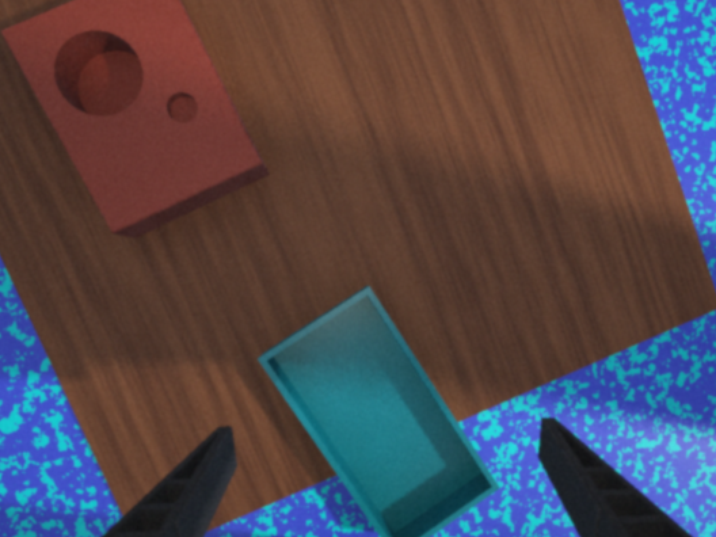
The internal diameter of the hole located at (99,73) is 1 in.
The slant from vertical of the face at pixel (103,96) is 90 deg.
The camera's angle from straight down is 2 deg.
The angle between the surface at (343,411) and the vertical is 90 deg.
